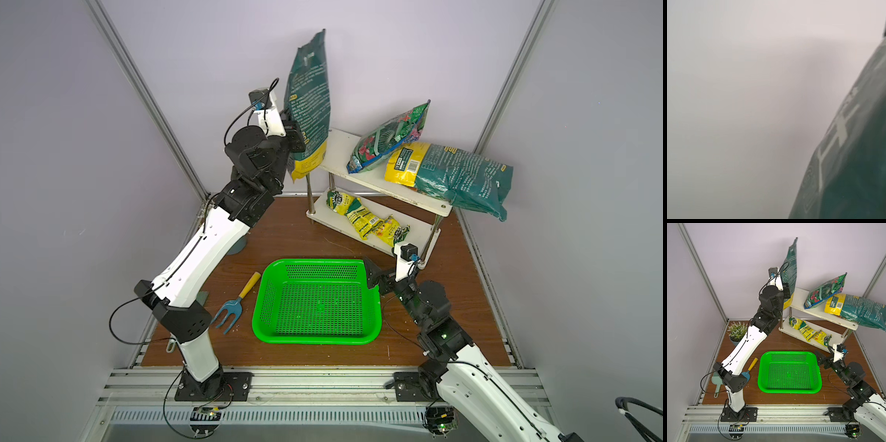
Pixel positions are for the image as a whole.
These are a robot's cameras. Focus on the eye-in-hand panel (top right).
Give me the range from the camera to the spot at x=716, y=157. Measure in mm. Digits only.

410

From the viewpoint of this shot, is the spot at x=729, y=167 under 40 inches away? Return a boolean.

True

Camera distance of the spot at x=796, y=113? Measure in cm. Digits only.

38.7

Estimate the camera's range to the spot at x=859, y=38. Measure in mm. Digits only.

356

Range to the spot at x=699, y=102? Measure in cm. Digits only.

39.2

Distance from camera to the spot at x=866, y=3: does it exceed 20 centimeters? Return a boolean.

True

